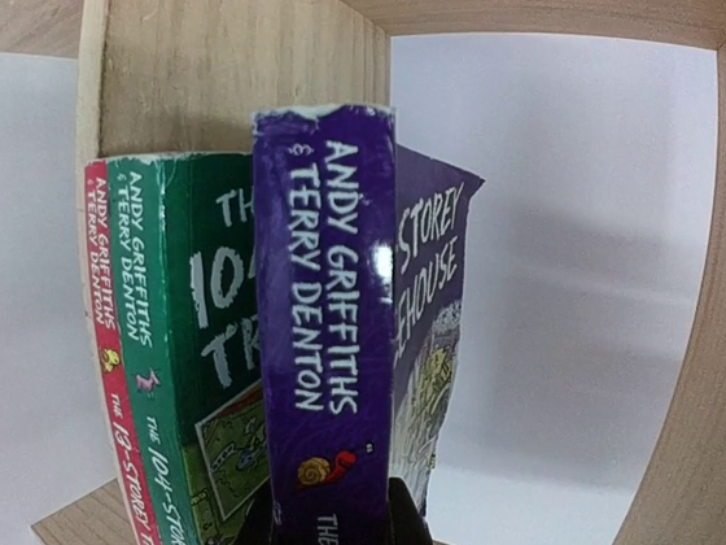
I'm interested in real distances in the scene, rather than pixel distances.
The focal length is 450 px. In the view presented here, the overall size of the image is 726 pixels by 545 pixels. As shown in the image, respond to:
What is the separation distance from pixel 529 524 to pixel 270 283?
516 mm

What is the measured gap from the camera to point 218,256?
9.7 centimetres

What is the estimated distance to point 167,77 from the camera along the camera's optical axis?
0.395 feet

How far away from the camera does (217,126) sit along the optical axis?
0.472ft

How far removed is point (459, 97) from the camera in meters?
0.394

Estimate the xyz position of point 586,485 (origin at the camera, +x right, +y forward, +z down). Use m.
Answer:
(0.245, 0.404, 0.228)

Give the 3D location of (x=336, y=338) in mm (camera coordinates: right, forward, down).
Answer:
(-4, 68, 10)

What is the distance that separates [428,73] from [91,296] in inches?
15.03

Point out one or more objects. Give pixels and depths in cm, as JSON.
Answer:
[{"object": "green paperback", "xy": [209, 354], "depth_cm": 9.9}, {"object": "shelf", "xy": [235, 55], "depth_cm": 14.5}, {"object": "purple paperback", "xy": [326, 301], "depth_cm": 6.8}]

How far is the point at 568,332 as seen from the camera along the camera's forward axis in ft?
1.285

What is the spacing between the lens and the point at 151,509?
11.1 cm

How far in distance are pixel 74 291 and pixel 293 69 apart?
25.6 cm

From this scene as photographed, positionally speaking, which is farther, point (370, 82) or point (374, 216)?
point (370, 82)

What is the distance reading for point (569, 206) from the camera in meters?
0.372

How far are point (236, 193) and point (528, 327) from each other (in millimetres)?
369

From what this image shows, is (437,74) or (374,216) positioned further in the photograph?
(437,74)

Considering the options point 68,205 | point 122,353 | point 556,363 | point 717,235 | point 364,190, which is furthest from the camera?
point 556,363

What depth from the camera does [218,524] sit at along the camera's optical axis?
0.351ft
